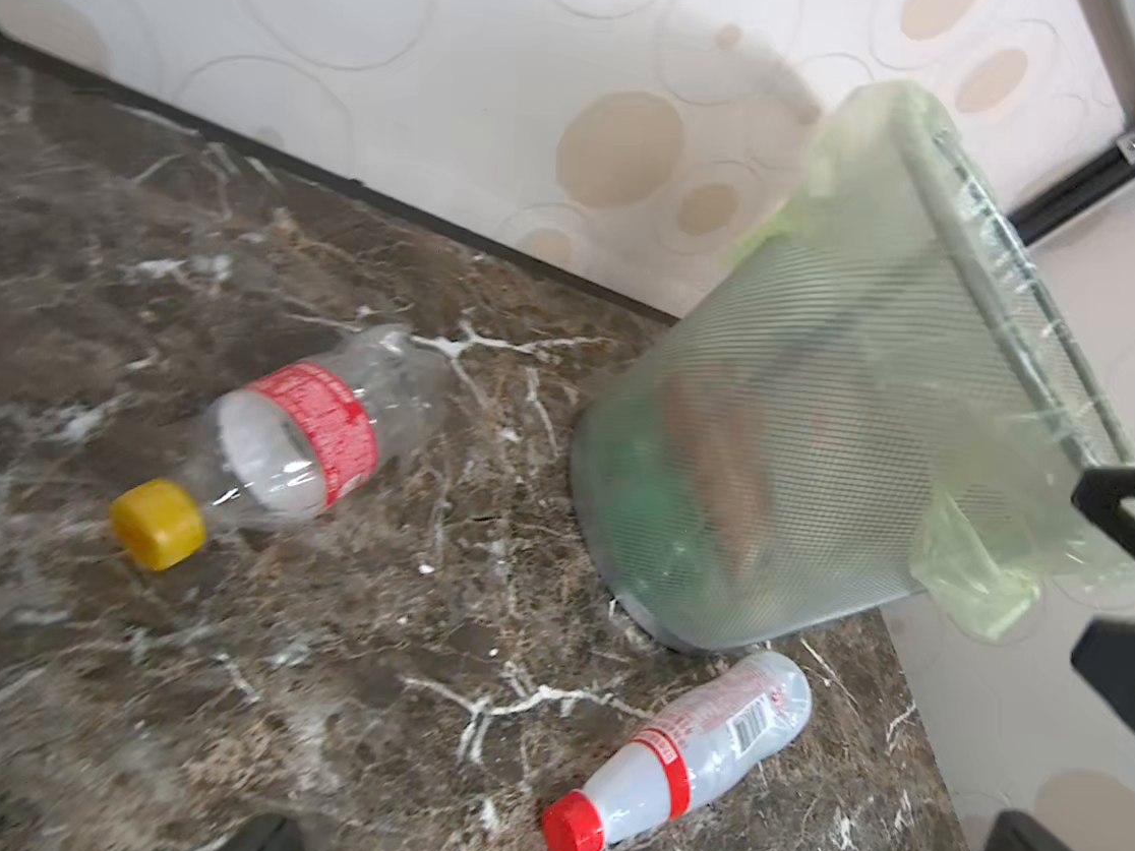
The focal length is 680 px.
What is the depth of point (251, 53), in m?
0.399
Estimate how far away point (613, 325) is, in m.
0.603
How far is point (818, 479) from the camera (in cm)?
35.6
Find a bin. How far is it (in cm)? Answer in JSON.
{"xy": [832, 406], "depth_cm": 33.8}
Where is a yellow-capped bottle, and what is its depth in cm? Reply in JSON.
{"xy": [293, 446], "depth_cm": 28.7}
